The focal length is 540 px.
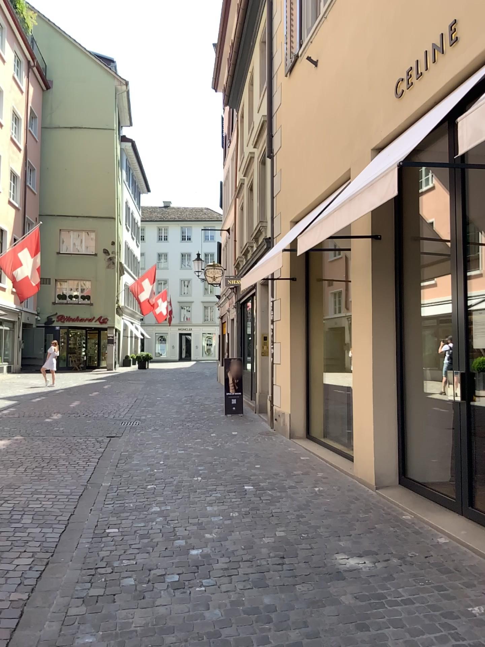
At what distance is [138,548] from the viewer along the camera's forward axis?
3.94m

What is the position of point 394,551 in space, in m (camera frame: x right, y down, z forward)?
(1.06, 1.62, 3.81)

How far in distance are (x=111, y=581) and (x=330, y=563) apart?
4.72ft

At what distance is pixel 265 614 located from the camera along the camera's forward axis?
2.98 metres

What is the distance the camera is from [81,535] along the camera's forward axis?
420 centimetres

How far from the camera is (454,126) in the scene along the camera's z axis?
2.76 metres

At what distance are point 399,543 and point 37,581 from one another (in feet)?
8.20

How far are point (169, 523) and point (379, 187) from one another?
3.10 m

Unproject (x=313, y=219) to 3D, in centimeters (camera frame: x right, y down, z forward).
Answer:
(61, -88, 469)

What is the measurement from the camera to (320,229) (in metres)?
4.51

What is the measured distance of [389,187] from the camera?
145 inches

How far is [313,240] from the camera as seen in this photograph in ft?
15.2

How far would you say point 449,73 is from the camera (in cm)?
418

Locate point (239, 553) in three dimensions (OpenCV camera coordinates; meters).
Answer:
(-0.03, 1.64, 3.81)

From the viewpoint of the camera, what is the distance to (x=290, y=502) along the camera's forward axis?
4.91 metres
